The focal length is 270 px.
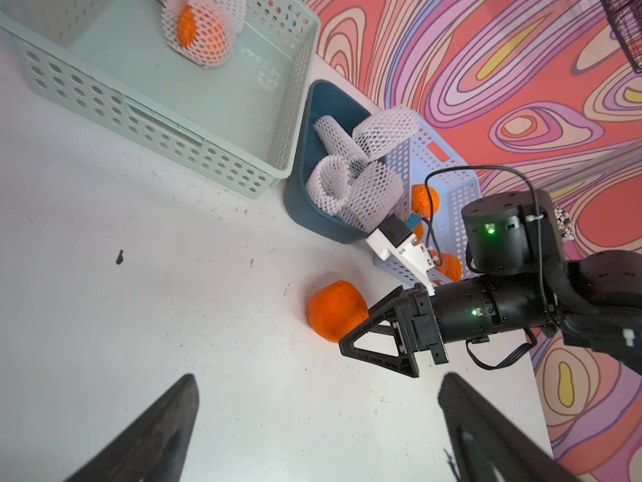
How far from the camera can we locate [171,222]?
0.950ft

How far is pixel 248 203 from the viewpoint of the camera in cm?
35.4

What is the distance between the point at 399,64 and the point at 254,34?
33.0cm

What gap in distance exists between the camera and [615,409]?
590mm

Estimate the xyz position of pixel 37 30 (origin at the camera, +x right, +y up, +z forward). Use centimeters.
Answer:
(-24.9, 17.3, 23.1)

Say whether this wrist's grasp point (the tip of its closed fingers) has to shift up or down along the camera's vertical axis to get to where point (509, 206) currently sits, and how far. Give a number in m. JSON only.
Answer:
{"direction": "up", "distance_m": 0.078}

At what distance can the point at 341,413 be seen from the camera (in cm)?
33.7

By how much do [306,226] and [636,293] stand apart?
31.6 centimetres

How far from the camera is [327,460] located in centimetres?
30.9

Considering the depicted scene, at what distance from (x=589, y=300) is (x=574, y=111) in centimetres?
68.8

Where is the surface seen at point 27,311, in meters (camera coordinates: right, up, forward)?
(-0.227, -0.051, 0.207)

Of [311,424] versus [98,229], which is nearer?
[98,229]

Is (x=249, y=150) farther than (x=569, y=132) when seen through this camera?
No

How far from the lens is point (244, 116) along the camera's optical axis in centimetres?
39.4

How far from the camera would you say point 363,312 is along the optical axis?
12.85 inches

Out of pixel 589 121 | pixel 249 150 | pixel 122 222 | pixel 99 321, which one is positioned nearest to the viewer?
pixel 99 321

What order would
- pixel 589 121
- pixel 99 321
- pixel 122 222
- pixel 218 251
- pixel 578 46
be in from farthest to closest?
pixel 589 121 → pixel 578 46 → pixel 218 251 → pixel 122 222 → pixel 99 321

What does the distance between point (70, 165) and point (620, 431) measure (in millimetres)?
1025

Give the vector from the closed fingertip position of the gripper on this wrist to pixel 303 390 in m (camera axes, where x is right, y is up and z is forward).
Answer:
(-0.020, -0.115, 0.222)

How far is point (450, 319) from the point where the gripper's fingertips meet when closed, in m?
0.22

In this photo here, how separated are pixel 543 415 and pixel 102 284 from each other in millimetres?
886

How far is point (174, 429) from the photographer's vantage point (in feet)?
0.27

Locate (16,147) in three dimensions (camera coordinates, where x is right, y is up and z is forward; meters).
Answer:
(-0.268, 0.077, 0.233)

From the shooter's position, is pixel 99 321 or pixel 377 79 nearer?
pixel 99 321

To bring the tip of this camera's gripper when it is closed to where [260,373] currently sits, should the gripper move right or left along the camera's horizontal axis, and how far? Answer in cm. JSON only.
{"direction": "left", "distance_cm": 6.5}

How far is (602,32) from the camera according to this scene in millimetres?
534

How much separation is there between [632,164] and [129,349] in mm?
1118
